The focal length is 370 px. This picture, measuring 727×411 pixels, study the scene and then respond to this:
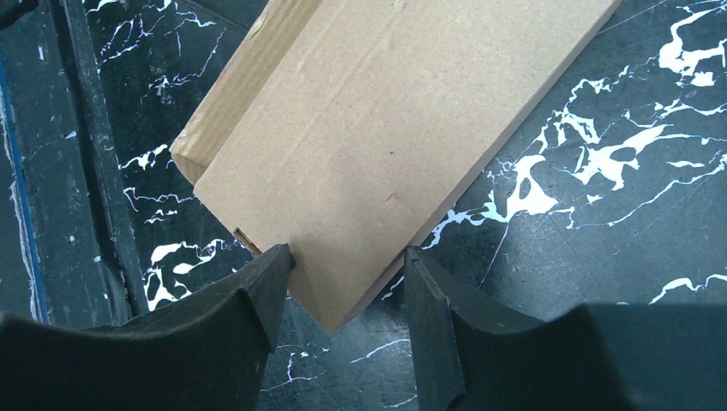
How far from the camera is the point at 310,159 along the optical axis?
151 millimetres

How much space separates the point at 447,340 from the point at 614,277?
0.129 meters

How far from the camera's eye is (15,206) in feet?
0.935

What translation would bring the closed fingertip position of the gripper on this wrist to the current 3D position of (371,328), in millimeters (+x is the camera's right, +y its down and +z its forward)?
(12, 45, 46)

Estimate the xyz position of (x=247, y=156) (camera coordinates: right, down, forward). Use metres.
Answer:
(-0.050, -0.023, 0.159)

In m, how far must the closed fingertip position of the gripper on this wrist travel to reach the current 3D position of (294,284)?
0.024

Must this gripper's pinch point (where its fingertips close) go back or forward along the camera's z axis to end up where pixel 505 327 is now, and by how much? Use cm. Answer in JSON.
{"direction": "back", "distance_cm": 8.5}

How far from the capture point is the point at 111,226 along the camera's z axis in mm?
259

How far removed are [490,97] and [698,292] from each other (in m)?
0.121

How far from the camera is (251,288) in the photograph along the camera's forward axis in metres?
0.096

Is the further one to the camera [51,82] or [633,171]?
[51,82]

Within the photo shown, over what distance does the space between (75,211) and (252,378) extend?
25.8cm

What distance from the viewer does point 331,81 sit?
14.9cm

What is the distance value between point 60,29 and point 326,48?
0.862 ft

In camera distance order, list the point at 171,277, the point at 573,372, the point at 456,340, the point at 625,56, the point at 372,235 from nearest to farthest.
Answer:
the point at 573,372
the point at 456,340
the point at 372,235
the point at 625,56
the point at 171,277

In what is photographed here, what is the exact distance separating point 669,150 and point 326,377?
0.196 meters

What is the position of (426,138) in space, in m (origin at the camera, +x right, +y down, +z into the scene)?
(0.023, -0.026, 0.137)

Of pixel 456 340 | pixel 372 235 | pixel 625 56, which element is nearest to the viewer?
pixel 456 340

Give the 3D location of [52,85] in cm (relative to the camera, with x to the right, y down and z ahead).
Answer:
(-23.9, -9.5, 28.2)

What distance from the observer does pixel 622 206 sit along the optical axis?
0.161 metres

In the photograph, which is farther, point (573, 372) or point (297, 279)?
point (297, 279)

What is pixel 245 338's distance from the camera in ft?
0.294

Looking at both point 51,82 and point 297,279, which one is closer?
point 297,279

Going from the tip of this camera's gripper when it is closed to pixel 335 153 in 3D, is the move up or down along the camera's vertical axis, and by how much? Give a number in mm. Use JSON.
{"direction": "up", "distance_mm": 40}

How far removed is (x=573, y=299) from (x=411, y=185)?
0.313ft

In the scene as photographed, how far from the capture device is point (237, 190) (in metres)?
0.160

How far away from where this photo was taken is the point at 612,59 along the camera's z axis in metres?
0.164
